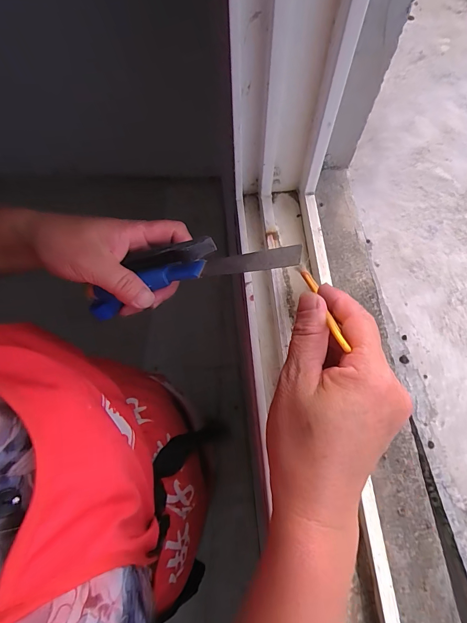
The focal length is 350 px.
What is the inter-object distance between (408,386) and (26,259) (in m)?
2.168

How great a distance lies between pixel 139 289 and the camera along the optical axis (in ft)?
0.881

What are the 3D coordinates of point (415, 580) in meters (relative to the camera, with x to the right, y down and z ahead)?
(0.138, 0.204, 0.263)

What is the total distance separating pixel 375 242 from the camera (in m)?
2.404

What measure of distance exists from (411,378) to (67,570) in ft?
7.265

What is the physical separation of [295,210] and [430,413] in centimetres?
204.6

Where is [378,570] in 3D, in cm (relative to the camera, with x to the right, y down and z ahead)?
(10.1, 18.0, 24.1)

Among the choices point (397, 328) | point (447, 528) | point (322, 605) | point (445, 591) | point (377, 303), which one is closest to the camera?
point (322, 605)

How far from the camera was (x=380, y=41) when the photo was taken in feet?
0.858

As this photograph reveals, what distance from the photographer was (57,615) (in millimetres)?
162

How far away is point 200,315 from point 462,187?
222.7cm

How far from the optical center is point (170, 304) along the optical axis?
3.825ft

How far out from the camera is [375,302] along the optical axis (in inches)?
13.53

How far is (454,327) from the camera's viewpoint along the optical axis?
2131mm

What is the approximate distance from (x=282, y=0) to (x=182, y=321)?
102.8 centimetres

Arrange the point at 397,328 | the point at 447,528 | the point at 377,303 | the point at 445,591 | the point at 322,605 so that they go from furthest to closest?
the point at 397,328 → the point at 447,528 → the point at 377,303 → the point at 445,591 → the point at 322,605

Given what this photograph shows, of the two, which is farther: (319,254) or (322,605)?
(319,254)

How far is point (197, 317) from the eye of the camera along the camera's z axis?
1180mm

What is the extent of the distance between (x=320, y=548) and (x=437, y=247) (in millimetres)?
2565

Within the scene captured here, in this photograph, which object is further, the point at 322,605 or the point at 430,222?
the point at 430,222

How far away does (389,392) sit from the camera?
0.561 feet

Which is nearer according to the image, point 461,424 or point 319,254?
point 319,254

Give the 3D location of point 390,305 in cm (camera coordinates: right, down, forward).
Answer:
(102.1, -4.2, 224.6)
